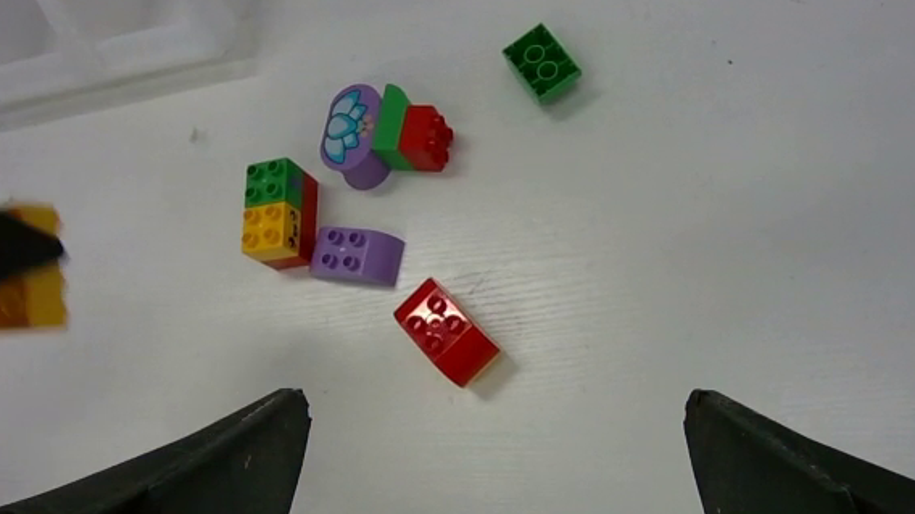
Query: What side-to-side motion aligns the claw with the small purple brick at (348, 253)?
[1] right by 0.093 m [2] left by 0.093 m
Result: [2] left by 0.093 m
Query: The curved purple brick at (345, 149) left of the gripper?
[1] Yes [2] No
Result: [1] Yes
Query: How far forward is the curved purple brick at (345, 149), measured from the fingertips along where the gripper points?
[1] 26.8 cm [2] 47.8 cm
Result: [1] 26.8 cm
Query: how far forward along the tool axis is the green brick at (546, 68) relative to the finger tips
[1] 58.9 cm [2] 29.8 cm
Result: [2] 29.8 cm
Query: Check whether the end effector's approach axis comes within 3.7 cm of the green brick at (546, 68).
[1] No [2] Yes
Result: [1] No
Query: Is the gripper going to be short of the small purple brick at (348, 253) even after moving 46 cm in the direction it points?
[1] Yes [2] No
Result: [2] No
